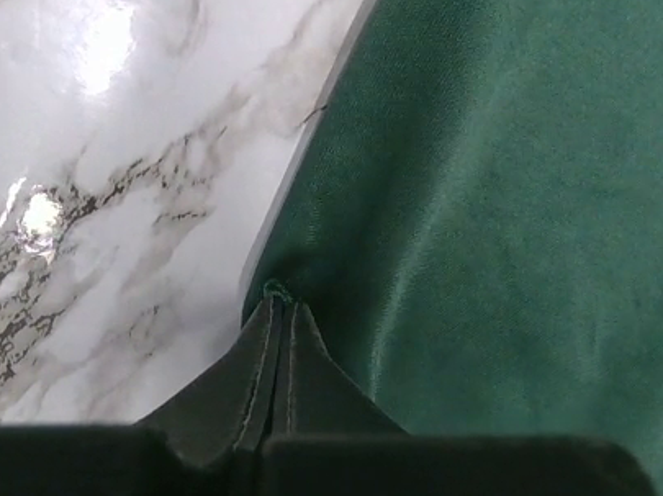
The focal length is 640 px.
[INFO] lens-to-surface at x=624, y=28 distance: 14.8 cm.
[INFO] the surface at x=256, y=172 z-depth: 14.2 cm.
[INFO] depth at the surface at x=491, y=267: 16.4 cm.
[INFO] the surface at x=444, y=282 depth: 16.3 cm.
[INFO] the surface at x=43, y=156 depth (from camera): 13.1 cm.
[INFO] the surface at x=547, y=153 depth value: 15.6 cm.
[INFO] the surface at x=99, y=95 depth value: 12.9 cm.
